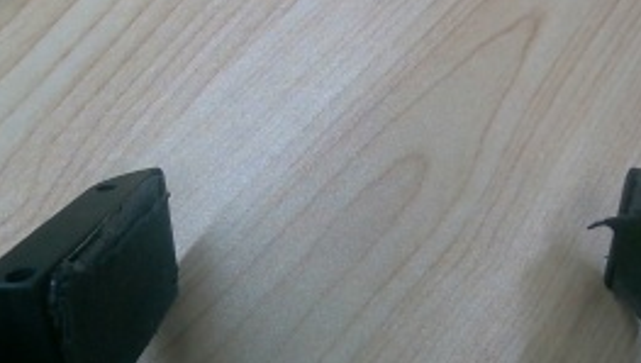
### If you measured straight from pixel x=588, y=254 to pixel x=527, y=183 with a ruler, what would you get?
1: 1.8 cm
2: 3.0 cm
1: 1.8 cm

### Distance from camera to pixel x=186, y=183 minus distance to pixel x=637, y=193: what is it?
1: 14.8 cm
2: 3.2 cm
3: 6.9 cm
2: 3.2 cm

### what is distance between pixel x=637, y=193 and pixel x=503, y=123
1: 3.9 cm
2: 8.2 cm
1: 3.9 cm

